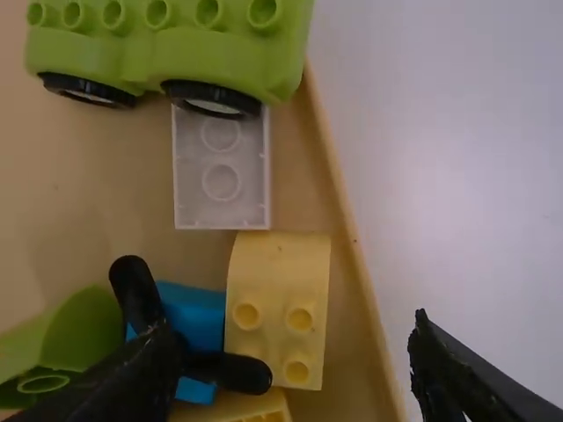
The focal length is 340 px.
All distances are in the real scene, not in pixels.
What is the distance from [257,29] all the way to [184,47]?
20 mm

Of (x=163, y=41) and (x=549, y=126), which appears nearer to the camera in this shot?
(x=163, y=41)

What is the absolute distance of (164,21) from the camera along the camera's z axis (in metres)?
0.092

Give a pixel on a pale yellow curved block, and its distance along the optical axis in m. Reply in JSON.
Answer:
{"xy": [281, 285], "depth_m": 0.106}

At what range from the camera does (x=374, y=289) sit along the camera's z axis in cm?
12.6

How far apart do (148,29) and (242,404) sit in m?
0.116

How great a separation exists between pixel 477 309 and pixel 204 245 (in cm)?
10.2

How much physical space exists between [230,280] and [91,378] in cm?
4.9

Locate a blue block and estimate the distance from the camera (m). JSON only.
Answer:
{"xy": [201, 317], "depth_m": 0.101}

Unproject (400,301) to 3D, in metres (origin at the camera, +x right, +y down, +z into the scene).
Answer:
(0.041, 0.032, 0.125)

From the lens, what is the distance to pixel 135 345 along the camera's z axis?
7.5 centimetres

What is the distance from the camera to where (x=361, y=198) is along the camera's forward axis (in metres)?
0.124

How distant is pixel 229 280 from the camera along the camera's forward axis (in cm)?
10.7

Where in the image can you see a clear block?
(221,180)

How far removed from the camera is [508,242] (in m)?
0.120

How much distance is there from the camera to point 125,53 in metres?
0.101

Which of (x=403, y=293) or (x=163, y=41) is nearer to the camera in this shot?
(x=163, y=41)

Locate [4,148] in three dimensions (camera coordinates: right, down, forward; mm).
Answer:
(-112, -26, 134)

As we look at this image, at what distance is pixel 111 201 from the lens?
0.131 m
